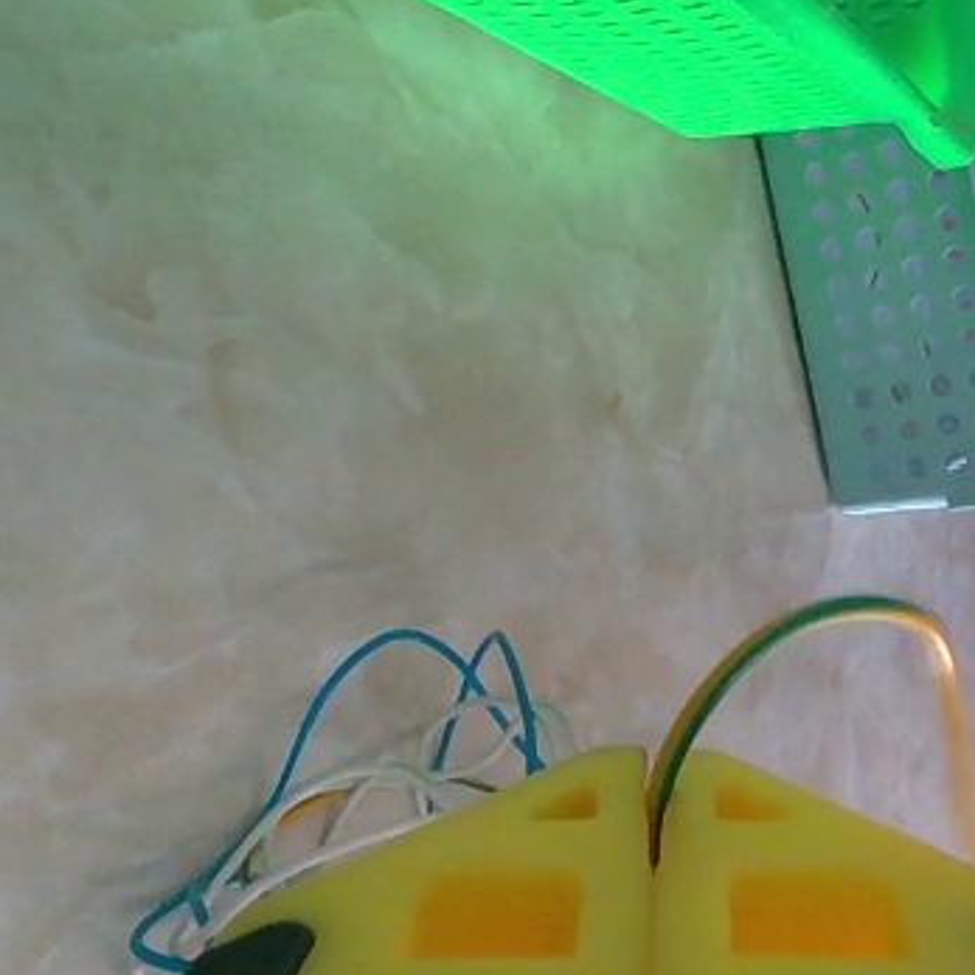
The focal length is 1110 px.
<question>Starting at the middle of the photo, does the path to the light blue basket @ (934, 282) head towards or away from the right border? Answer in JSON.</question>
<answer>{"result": "towards"}</answer>
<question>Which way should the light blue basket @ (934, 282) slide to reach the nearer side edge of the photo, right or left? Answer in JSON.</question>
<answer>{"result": "right"}</answer>
